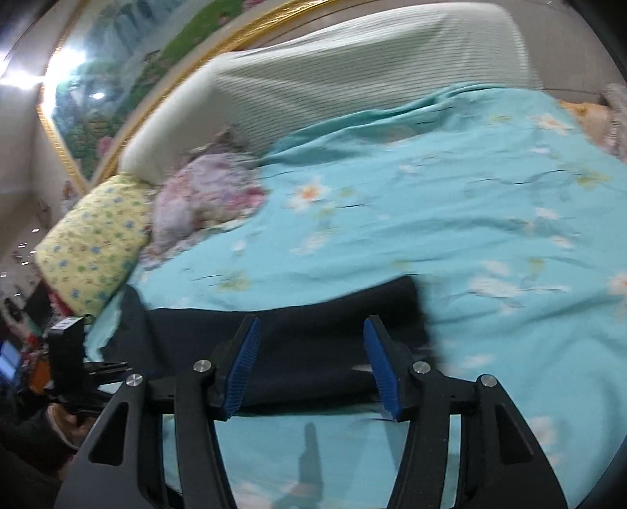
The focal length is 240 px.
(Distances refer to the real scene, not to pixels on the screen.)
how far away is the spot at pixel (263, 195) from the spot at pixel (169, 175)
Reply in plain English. Straight-line distance, the spot at pixel (169, 175) to the spot at pixel (263, 195): 365 mm.
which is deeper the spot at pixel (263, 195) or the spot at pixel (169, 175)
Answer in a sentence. Seen from the camera, of the spot at pixel (263, 195) and the spot at pixel (169, 175) the further one is the spot at pixel (169, 175).
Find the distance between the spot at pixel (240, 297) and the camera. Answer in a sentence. The spot at pixel (240, 297) sits 345 mm from the camera.
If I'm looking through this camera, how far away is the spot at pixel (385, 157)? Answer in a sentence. As far as I can tell, the spot at pixel (385, 157) is 421 mm from the camera.
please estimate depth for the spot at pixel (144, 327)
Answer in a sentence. Seen from the camera, the spot at pixel (144, 327) lies at a depth of 355 mm.
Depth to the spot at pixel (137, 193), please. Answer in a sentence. The range from the camera to the spot at pixel (137, 193) is 683 mm.
